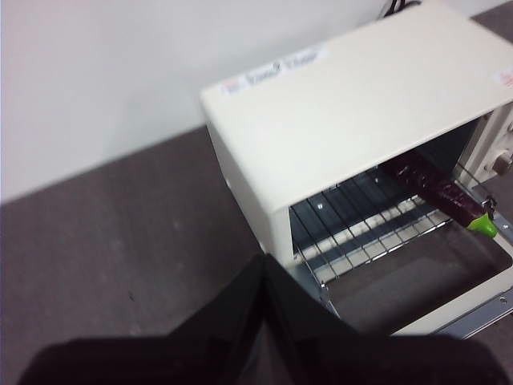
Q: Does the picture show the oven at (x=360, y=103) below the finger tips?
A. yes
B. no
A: B
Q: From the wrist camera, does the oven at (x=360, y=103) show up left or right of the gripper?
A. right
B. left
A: A
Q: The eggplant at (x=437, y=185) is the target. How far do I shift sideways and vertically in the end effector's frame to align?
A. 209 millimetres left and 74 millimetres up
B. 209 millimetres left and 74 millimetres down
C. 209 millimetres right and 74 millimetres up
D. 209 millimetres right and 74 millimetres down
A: D
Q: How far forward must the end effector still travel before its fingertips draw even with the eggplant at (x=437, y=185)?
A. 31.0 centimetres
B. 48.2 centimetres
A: A
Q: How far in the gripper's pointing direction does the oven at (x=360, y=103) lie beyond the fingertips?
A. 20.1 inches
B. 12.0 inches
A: B
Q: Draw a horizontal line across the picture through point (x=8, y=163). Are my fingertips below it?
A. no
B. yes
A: B
